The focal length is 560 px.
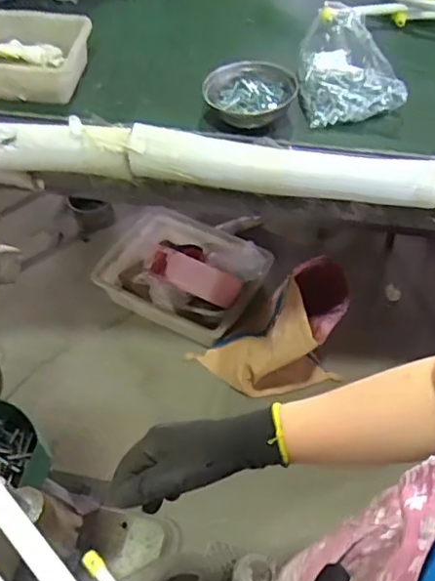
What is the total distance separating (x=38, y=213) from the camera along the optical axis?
7.162 ft

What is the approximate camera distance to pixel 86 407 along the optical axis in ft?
5.183

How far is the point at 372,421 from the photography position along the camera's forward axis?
1.422ft

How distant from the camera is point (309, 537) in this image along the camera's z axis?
4.240 feet

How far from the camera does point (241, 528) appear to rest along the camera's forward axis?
1297 mm

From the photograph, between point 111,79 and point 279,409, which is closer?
point 279,409

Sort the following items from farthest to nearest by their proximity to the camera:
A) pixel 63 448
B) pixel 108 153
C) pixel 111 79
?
pixel 63 448 > pixel 111 79 > pixel 108 153

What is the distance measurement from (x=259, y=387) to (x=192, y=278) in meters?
0.385

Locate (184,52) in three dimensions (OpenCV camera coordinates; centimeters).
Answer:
(-6.3, -47.7, 118.5)

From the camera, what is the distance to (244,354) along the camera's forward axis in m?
1.616

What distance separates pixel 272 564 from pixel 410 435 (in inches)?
35.78

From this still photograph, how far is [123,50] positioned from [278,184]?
0.477m

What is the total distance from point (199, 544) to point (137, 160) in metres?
0.874

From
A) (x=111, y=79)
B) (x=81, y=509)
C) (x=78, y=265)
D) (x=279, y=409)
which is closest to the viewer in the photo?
(x=279, y=409)

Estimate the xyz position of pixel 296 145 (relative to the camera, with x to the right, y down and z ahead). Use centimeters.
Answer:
(13.1, -23.7, 93.9)

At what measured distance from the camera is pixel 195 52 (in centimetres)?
118.7

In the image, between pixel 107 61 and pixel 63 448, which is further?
pixel 63 448

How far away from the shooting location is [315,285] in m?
1.553

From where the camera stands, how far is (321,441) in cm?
45.0

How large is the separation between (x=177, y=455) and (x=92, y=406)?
3.846 ft

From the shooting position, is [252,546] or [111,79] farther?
[252,546]

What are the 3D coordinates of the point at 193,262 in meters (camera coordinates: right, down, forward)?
(-0.069, -0.081, 1.713)

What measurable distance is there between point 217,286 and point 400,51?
817 millimetres
